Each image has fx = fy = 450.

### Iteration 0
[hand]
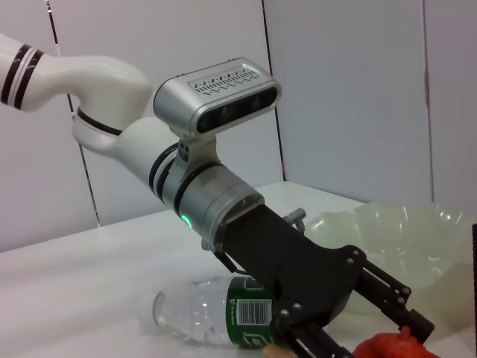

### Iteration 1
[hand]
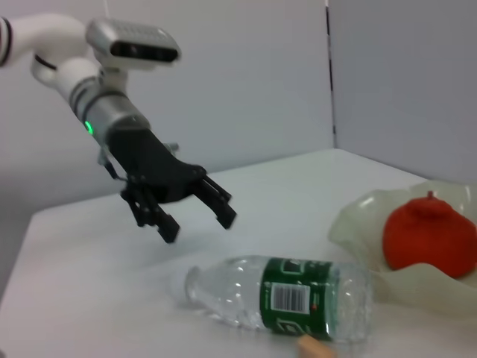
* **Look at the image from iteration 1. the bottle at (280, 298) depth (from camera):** 35.7cm
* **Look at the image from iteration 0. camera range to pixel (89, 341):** 46.2cm
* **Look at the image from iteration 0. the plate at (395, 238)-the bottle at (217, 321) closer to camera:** the bottle
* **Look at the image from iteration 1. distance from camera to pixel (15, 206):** 79.4cm
